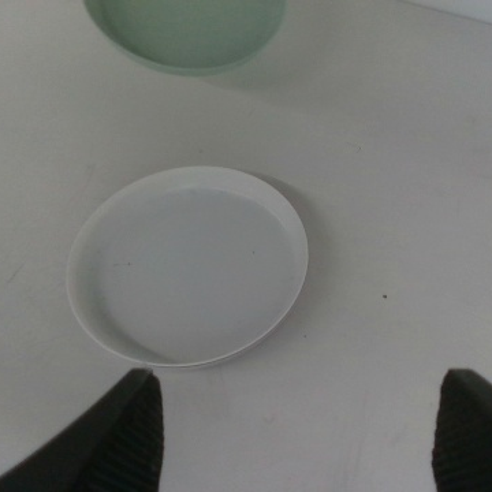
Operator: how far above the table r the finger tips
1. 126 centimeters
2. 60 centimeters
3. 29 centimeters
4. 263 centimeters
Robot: 3. 29 centimeters
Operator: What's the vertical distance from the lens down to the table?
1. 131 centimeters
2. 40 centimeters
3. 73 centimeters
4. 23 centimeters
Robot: 2. 40 centimeters
